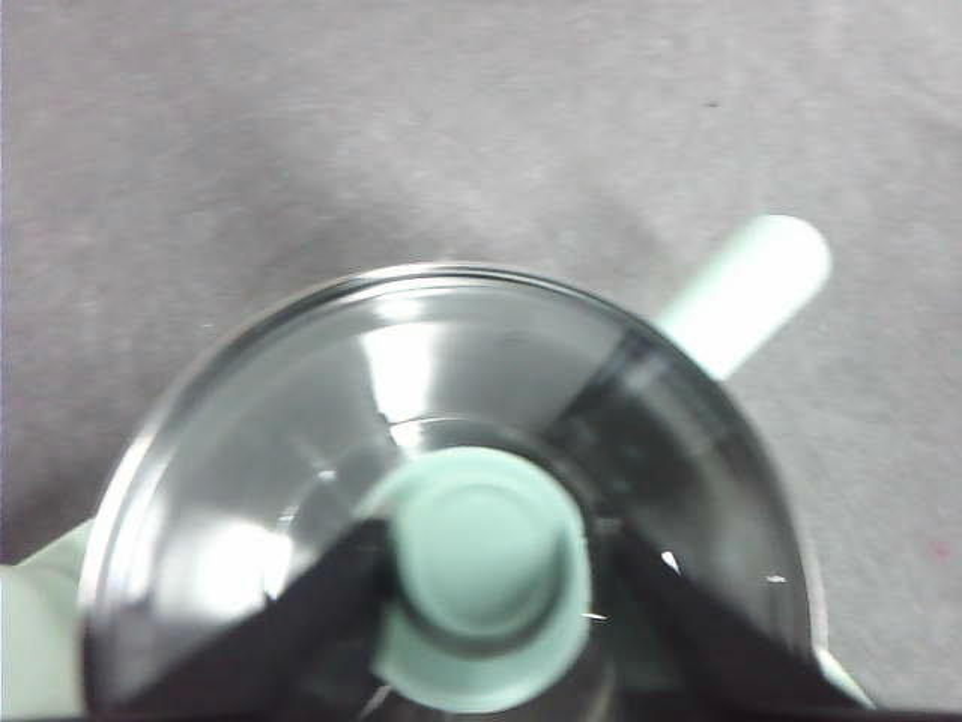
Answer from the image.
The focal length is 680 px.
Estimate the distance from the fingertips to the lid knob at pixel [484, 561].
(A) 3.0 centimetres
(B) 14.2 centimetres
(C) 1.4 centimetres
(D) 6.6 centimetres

(C)

